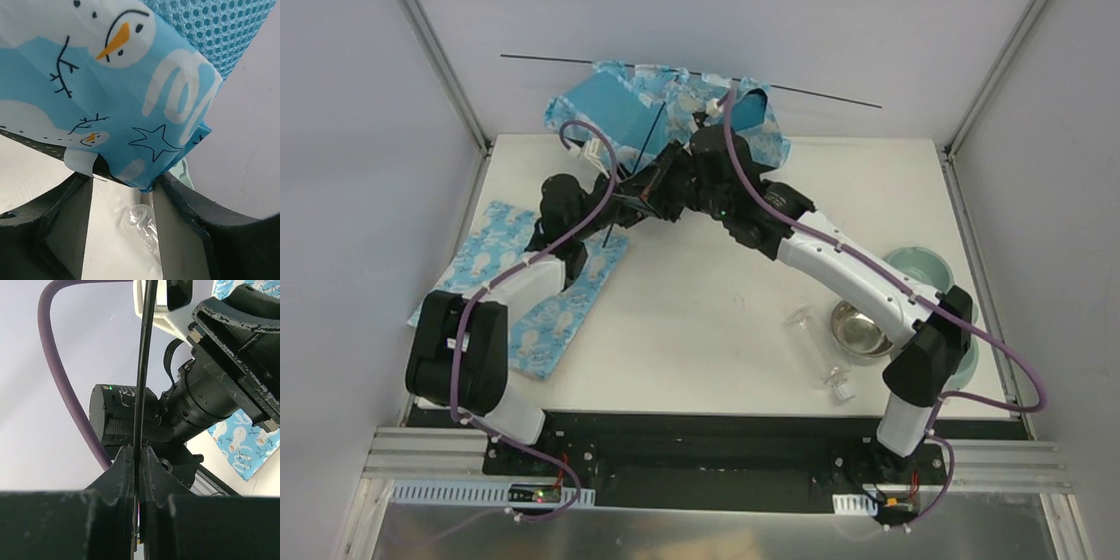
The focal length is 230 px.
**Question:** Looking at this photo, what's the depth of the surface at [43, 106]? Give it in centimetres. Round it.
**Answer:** About 8 cm

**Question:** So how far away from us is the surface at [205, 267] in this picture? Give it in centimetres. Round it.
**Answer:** About 6 cm

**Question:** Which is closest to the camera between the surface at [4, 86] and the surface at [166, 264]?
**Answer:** The surface at [4, 86]

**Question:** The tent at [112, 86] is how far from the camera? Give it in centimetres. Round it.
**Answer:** About 8 cm

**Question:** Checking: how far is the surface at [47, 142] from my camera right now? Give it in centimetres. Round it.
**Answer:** About 10 cm

